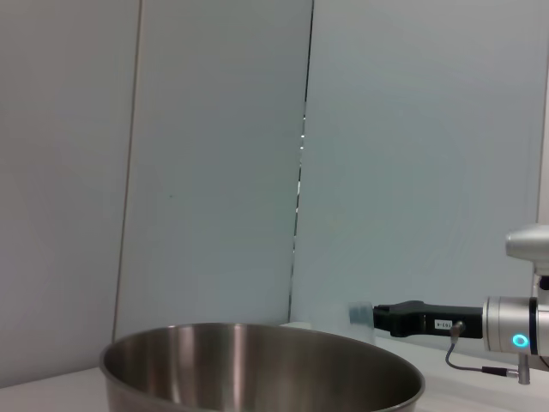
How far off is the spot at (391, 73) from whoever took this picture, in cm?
Around 88.1 cm.
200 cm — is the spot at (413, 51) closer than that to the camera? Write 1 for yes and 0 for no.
1
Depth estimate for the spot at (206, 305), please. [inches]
Around 30.0 in.
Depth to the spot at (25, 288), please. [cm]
Around 53.8 cm.
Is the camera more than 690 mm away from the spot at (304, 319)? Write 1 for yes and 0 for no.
1
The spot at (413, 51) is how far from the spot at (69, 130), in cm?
Around 56.9 cm.
